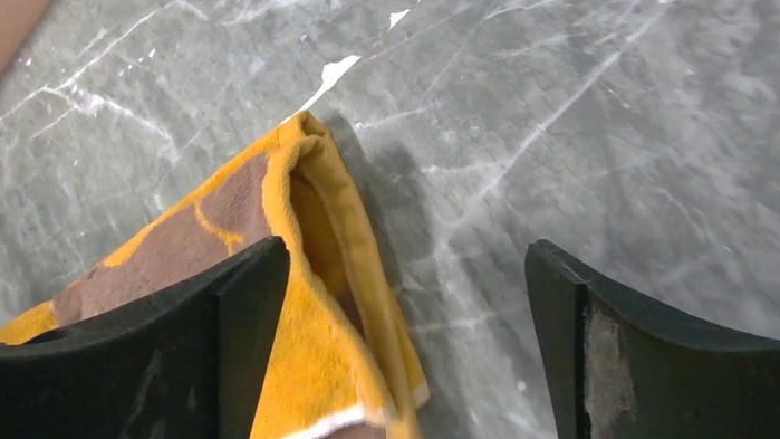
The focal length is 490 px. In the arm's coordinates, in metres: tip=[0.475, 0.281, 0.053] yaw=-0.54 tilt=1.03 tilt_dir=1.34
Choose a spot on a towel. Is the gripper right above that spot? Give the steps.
Towel: at (345, 391)
Going straight down, the gripper lands at: (457, 246)
Offset right in the picture ~ -0.037 m
Offset up in the picture ~ -0.053 m
Picture right, in the arm's axes = (cos(yaw), sin(yaw)) = (cos(-0.54), sin(-0.54)) = (0.858, -0.514)
Picture up, in the arm's axes = (-sin(yaw), cos(yaw)) = (0.514, 0.858)
Move = offset right * picture right + offset up * picture up = -0.037 * (0.858, -0.514) + (-0.053) * (0.514, 0.858) = (-0.059, -0.026) m
New position = tip + move = (0.475, 0.281) + (-0.059, -0.026) = (0.416, 0.255) m
Distance to move = sqrt((-0.059)**2 + (-0.026)**2) = 0.064 m
Lined up (within 0.02 m)? 0.064 >= 0.02, so no
